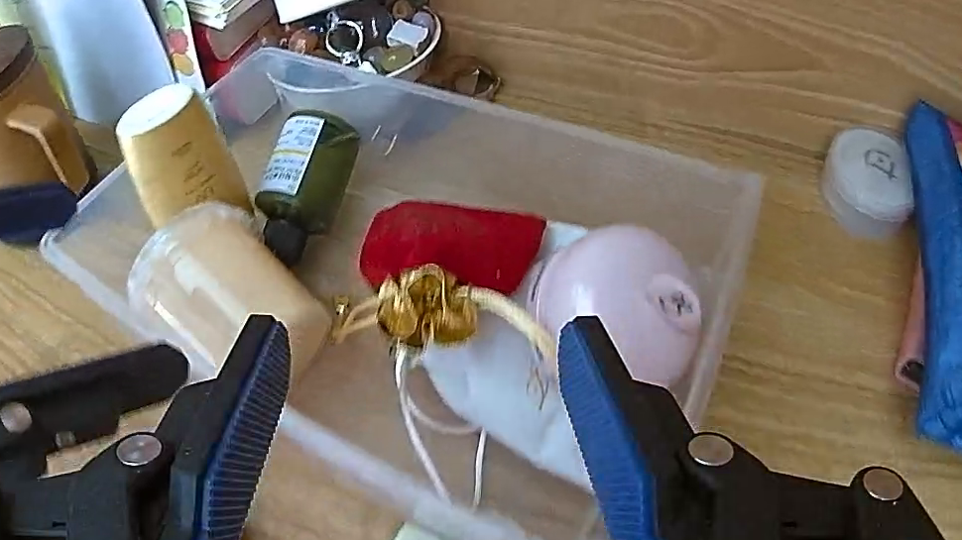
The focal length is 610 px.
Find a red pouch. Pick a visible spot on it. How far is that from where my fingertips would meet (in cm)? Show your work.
Where the fingertips would meet: at (424, 348), depth ~ 12.9 cm
Red pouch: at (487, 249), depth ~ 22.1 cm
Ahead = object depth - fingertip depth = 22.1 - 12.9 = 9.2 cm
Right of the fingertips ~ 2.4 cm
Down from the fingertips ~ -1.1 cm
Total distance = sqrt(ahead**2 + right**2 + down**2) = sqrt(9.2**2 + 2.4**2 + (-1.1)**2) = 9.6 cm
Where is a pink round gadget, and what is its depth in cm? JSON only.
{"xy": [625, 275], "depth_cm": 18.5}
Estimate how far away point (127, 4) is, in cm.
31.1
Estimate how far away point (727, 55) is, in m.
0.31
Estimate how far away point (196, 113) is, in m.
0.24
